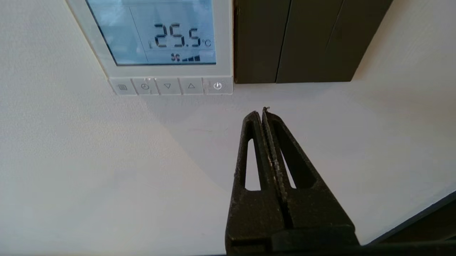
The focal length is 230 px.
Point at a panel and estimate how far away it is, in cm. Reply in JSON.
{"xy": [223, 35], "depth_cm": 12.9}
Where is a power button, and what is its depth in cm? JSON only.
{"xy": [217, 85], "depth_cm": 15.7}
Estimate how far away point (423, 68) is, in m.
0.177
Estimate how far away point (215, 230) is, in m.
0.467
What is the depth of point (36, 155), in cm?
27.2
